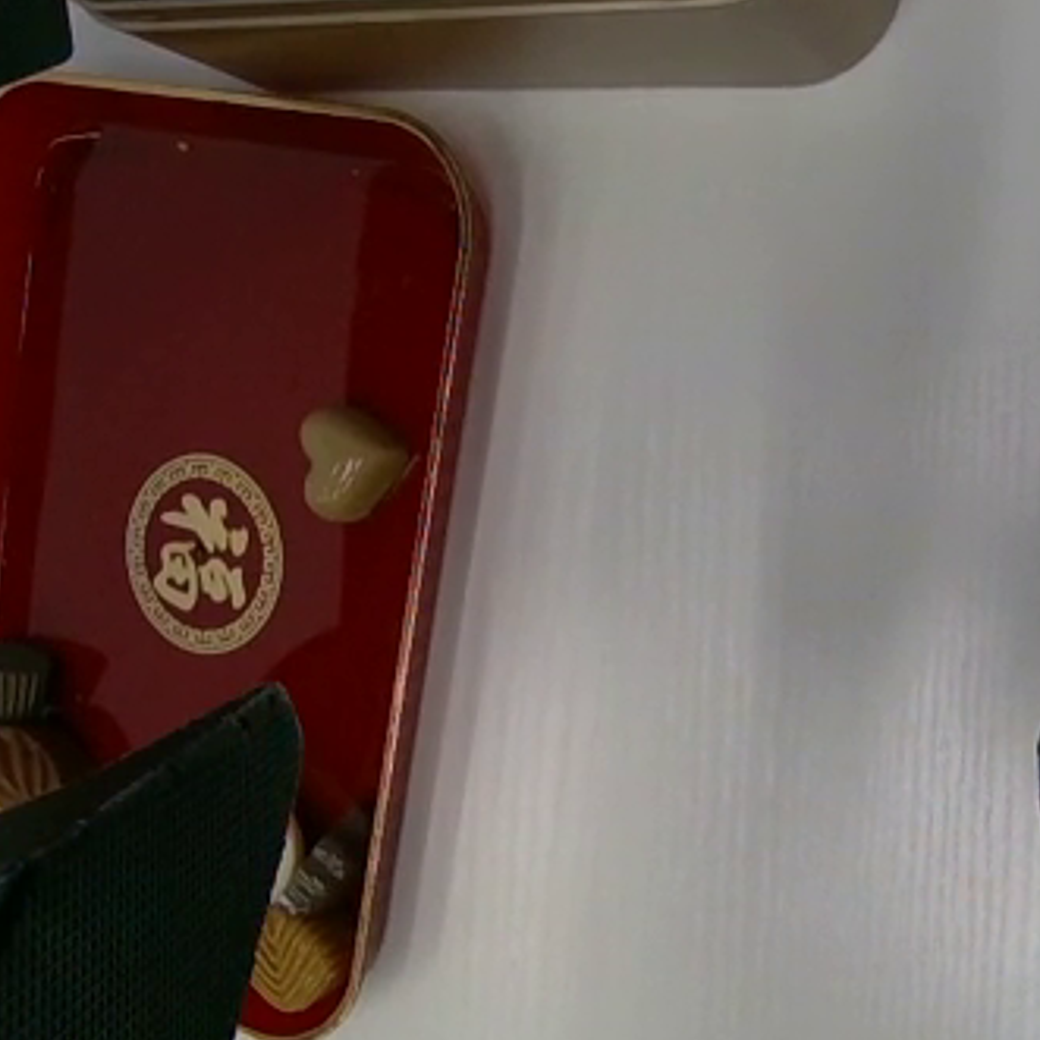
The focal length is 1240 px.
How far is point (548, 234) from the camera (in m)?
0.295
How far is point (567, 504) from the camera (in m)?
0.300
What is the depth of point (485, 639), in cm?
31.1
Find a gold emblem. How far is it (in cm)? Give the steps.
Location: (202, 545)
Opposite edges: (204, 454), (204, 651)
Size in pixels = 651 - 454 = 197 px
True size ~ 5.5 cm
Depth = focal length * true size / size in pixels = 1240 * 5.5 / 197 = 34.6 cm
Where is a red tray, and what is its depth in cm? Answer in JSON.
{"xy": [190, 268], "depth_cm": 33.4}
